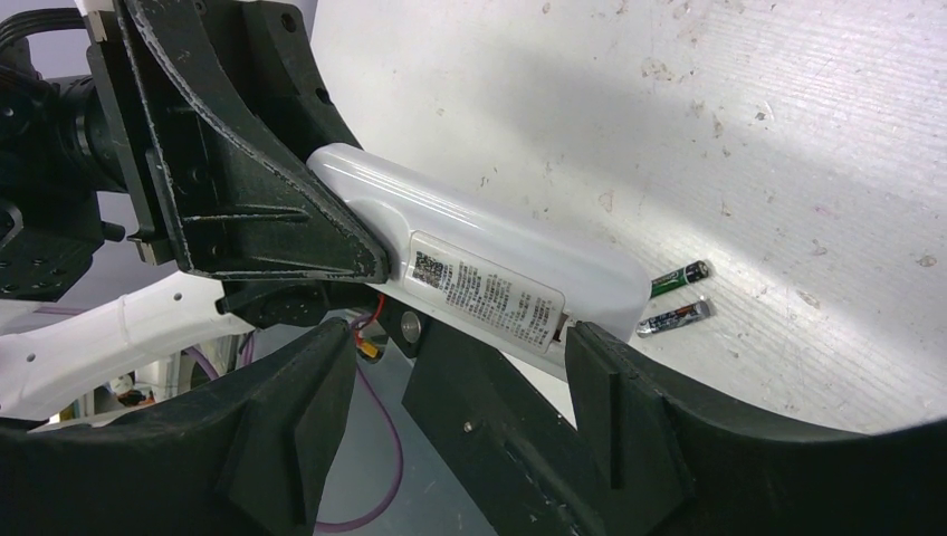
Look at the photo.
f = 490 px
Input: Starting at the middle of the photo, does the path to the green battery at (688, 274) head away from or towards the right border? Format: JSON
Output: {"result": "towards"}
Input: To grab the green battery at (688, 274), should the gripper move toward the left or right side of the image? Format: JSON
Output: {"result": "right"}
